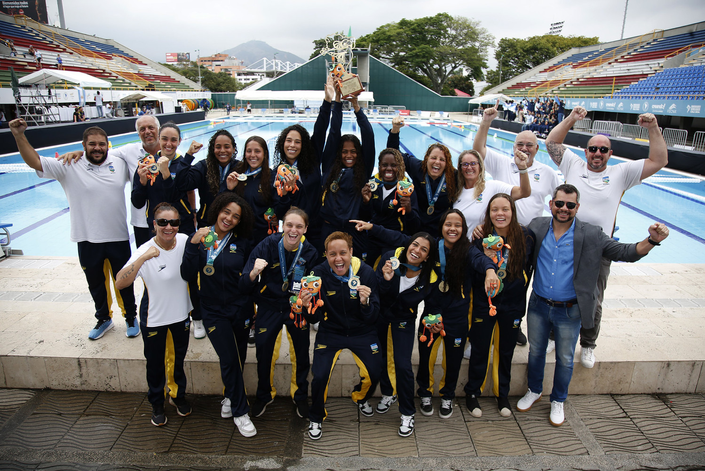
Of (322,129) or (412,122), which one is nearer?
(322,129)

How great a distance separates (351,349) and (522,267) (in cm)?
137

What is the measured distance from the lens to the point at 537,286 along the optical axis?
3.18m

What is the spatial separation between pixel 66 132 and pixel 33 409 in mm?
16098

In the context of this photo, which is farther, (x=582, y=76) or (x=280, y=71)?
(x=280, y=71)

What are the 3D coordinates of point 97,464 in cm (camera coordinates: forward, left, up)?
(277, 167, -149)

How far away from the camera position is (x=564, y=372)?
316 cm

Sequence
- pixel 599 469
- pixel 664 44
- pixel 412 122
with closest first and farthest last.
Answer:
pixel 599 469
pixel 664 44
pixel 412 122

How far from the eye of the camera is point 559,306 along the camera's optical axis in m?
3.08

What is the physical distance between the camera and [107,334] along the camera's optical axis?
151 inches

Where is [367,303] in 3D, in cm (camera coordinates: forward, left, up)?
(299, -10, -48)

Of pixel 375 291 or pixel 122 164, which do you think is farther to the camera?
pixel 122 164

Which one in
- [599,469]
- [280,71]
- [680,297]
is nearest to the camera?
[599,469]

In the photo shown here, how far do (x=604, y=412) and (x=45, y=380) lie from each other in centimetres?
451

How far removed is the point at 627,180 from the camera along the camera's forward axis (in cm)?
355

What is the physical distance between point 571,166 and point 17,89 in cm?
2129

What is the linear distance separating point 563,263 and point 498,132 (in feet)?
77.8

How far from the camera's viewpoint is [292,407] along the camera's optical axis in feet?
11.1

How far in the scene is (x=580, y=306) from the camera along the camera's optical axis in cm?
302

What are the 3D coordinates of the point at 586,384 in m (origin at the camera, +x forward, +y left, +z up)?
(3.53, -1.94, -1.23)

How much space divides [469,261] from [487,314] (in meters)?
0.42

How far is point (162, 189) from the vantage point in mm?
3598

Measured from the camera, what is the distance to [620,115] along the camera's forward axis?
22.2 m
